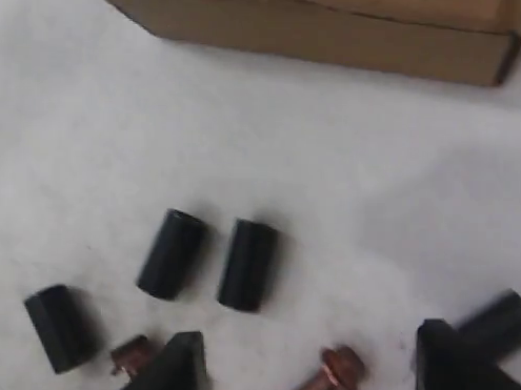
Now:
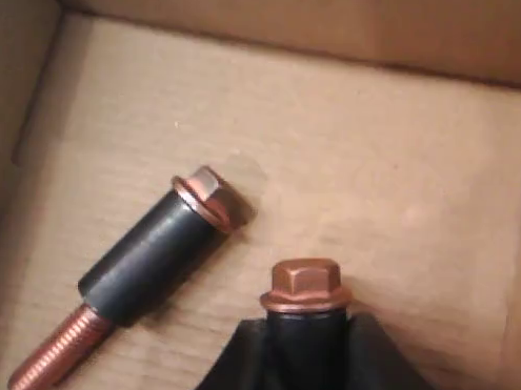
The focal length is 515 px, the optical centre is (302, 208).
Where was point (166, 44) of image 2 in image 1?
out of view
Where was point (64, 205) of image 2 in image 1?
out of view
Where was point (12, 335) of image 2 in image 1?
out of view
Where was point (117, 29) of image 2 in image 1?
out of view
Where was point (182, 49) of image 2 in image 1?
out of view
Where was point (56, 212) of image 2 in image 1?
out of view
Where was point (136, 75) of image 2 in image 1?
out of view
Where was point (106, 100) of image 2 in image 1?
out of view
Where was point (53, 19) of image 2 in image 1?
out of view
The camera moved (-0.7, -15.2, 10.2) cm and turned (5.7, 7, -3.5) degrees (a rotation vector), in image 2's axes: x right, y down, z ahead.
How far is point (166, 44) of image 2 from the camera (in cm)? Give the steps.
In image 1: out of view, so can't triangulate
Depth by eye ≈ 15.0 cm
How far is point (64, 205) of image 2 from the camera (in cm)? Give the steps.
In image 1: out of view, so can't triangulate
Depth by eye ≈ 14.3 cm
